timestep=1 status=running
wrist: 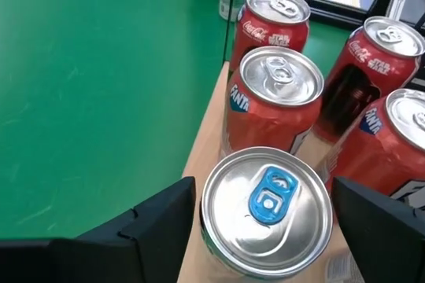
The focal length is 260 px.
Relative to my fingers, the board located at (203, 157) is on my left.
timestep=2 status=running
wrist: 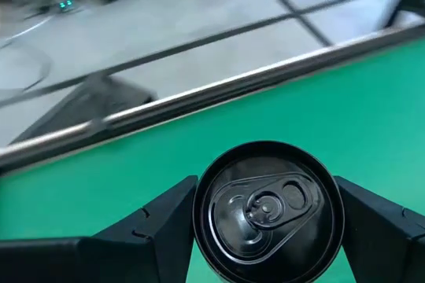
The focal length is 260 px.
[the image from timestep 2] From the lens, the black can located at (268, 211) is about 4 in away.
